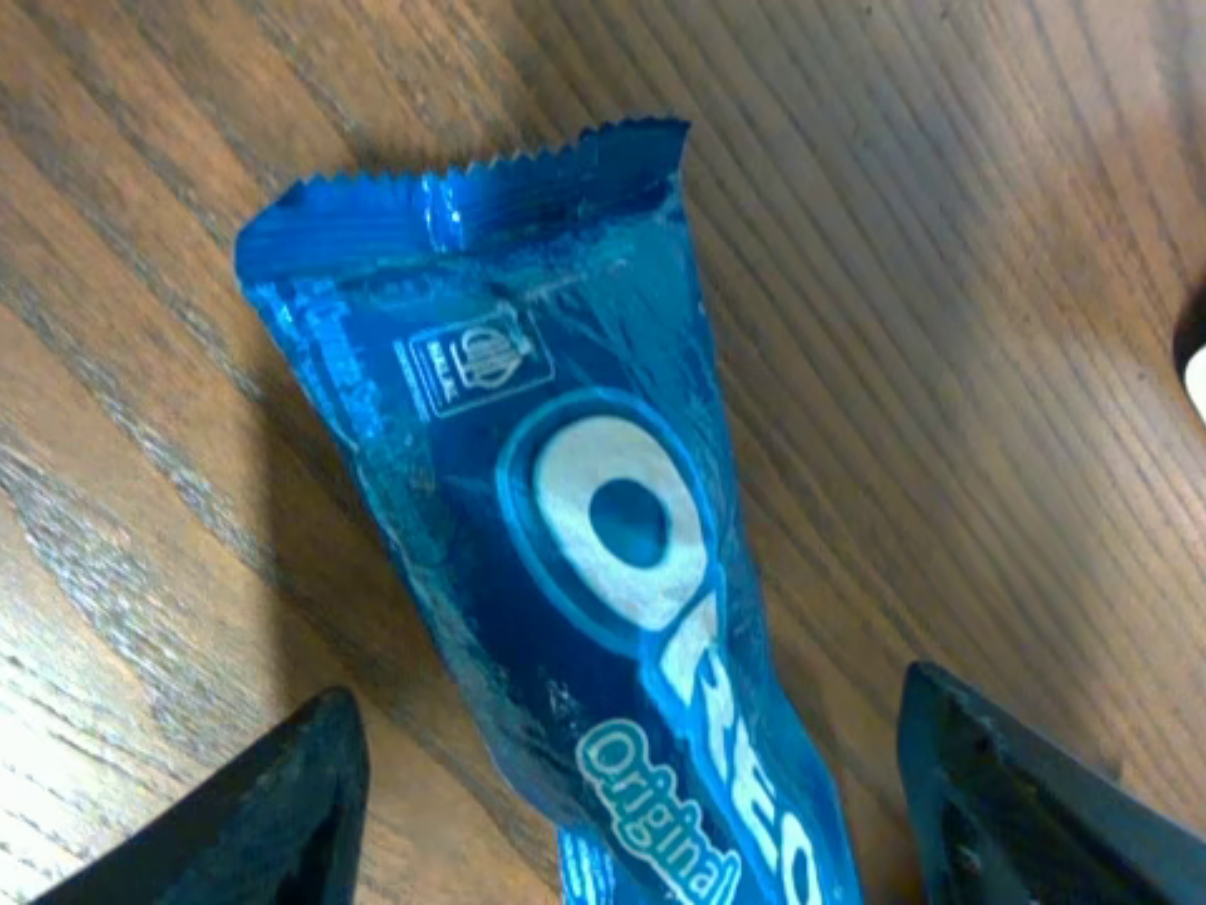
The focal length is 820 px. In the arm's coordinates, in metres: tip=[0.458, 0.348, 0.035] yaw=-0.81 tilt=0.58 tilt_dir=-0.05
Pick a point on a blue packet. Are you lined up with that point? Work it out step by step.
Blue packet: at (476, 297)
Where the gripper would land: (600, 740)
Offset right in the image: about -0.014 m
Offset up in the image: about 0.052 m
Image right, in the arm's axes = (cos(yaw), sin(yaw)) = (cos(-0.81), sin(-0.81)) = (0.689, -0.724)
Image up, in the arm's axes = (-sin(yaw), cos(yaw)) = (0.724, 0.689)
Move = offset right * image right + offset up * image up = -0.014 * (0.689, -0.724) + 0.052 * (0.724, 0.689) = (0.028, 0.046) m
Target = tip + move = (0.458, 0.348) + (0.028, 0.046) = (0.486, 0.394) m
Length of the move = sqrt(0.028^2 + 0.046^2) = 0.054 m
Lined up (within 0.02 m)? 0.054 >= 0.02, so no
